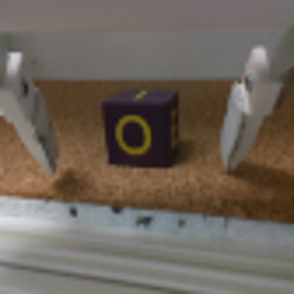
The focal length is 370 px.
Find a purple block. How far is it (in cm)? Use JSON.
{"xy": [141, 127], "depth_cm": 19.4}
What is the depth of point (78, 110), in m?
0.327
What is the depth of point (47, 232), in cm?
16.4
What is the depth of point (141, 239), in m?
0.156
